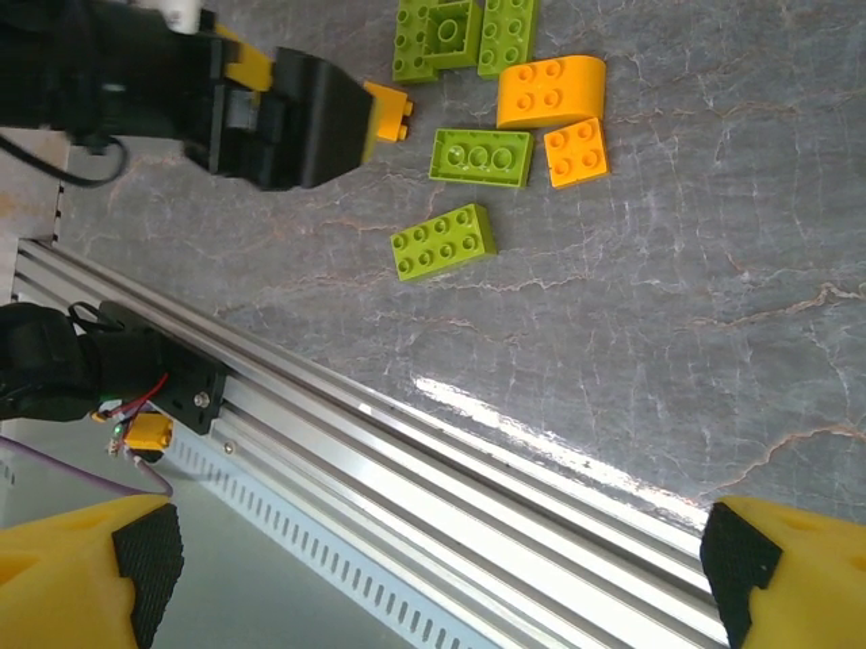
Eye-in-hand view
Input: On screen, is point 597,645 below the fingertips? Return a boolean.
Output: true
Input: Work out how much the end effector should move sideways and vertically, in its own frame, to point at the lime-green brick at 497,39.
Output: right: 3.5 centimeters, up: 8.6 centimeters
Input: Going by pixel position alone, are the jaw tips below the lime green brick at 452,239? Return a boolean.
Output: true
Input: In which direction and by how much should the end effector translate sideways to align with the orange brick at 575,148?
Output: right: 7.7 centimeters
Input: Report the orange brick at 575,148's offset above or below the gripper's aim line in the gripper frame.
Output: up: 3.0 centimeters
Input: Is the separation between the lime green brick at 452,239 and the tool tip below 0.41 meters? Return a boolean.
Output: true
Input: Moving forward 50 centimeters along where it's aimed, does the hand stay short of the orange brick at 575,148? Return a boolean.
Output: false
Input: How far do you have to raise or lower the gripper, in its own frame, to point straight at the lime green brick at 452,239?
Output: down: 2.6 centimeters
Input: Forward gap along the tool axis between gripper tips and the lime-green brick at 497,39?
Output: 29.2 centimeters
